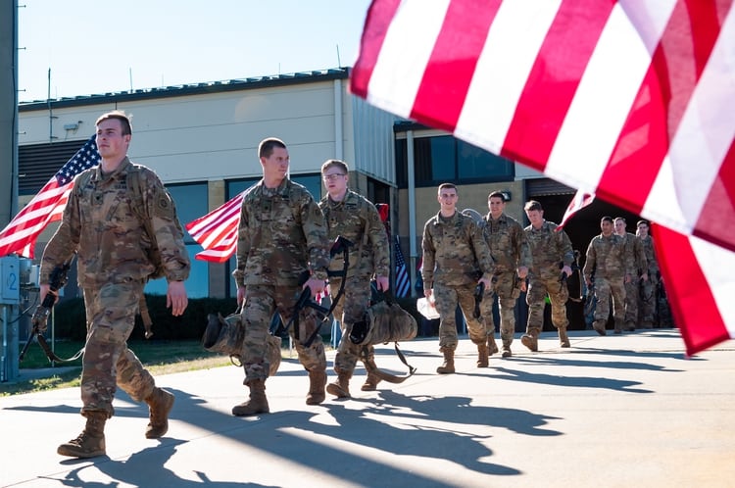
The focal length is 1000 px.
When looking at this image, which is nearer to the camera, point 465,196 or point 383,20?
point 383,20

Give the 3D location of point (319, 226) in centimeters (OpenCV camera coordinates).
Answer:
(-37, -13, 770)

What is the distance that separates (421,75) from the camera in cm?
289

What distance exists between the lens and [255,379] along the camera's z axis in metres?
7.51

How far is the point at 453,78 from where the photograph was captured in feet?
9.57

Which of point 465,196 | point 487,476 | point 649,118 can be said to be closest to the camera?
point 649,118

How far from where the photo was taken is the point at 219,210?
17.1 meters

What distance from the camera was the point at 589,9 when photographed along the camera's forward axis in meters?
2.85

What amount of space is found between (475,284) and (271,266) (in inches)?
164

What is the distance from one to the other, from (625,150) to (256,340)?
5072 millimetres

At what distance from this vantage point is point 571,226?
36.8m

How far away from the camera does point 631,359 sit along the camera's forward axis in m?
12.1

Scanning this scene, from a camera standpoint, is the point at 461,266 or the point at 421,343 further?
the point at 421,343

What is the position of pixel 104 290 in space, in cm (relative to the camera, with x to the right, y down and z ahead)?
(-157, 28, 598)

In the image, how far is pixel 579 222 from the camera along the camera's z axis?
119 feet

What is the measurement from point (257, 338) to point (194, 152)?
21.1 m

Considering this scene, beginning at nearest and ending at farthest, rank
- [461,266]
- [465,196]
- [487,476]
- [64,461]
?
[487,476] → [64,461] → [461,266] → [465,196]

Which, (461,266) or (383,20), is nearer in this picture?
(383,20)

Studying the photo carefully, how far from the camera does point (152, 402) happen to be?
6414mm

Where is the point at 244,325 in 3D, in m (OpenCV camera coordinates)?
(-0.94, 0.62, 7.61)

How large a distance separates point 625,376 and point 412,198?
65.6 feet

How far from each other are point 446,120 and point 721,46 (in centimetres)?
77

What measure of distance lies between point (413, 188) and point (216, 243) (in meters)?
13.9
